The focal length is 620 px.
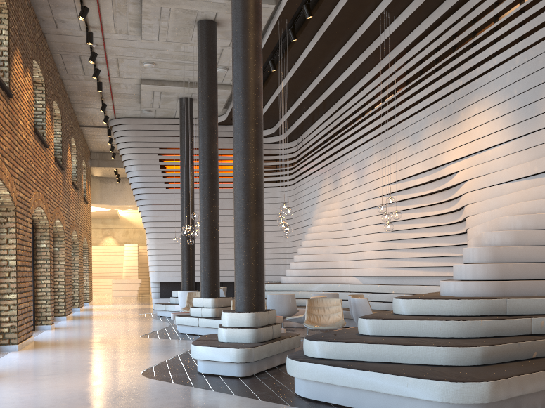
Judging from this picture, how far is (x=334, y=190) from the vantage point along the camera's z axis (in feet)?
50.7

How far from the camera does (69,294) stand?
17193 mm

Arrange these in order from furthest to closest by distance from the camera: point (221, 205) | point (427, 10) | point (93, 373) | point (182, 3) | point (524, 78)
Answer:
point (221, 205) → point (182, 3) → point (427, 10) → point (524, 78) → point (93, 373)

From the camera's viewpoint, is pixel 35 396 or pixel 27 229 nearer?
pixel 35 396

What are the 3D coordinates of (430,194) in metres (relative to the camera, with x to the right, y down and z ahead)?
(2.77, -0.17, 10.83)

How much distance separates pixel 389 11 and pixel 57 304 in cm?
1088

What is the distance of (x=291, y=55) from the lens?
14040 mm

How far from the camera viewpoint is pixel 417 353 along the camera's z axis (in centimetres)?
516

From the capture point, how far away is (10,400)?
5.79 m

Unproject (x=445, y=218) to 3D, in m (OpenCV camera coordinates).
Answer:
(2.97, 0.24, 10.57)

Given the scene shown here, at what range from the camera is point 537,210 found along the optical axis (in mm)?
6904

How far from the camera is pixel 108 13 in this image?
1243 centimetres

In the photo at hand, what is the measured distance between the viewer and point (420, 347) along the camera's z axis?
16.9 ft

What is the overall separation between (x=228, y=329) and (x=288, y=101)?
35.1 ft

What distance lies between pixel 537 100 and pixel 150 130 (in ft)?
48.1

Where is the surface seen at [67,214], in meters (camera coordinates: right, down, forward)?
(-5.52, 0.31, 17.10)

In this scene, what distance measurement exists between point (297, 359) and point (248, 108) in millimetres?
3338

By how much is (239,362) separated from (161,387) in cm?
92

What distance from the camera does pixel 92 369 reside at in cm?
761

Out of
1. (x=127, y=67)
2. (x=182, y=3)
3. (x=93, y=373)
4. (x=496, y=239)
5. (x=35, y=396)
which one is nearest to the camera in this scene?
(x=35, y=396)

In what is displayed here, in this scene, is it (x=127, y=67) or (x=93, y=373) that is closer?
(x=93, y=373)

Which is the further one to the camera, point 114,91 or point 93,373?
point 114,91

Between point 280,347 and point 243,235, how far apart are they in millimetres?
1466
